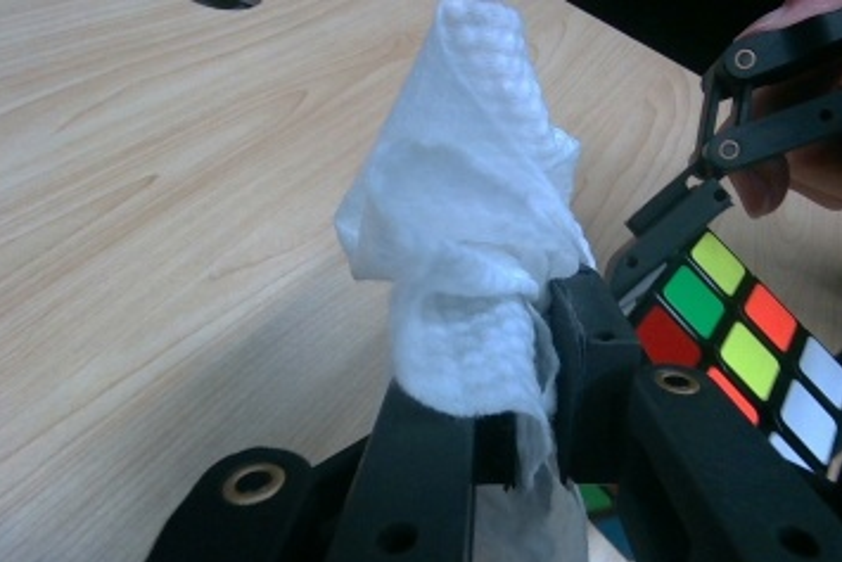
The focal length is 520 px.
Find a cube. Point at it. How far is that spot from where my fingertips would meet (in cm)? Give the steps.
Where the fingertips would meet: at (520, 319), depth ≈ 11.4 cm
Cube: at (743, 345), depth ≈ 11.8 cm
Forward = object depth - fingertip depth = 11.8 - 11.4 = 0.4 cm
Right of the fingertips ≈ 5.2 cm
Down from the fingertips ≈ 0.6 cm
Total distance = √(forward² + right² + down²) = √(0.4² + 5.2² + 0.6²) = 5.2 cm
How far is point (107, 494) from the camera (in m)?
0.152
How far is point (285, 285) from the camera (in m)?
0.210
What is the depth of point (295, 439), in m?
0.175
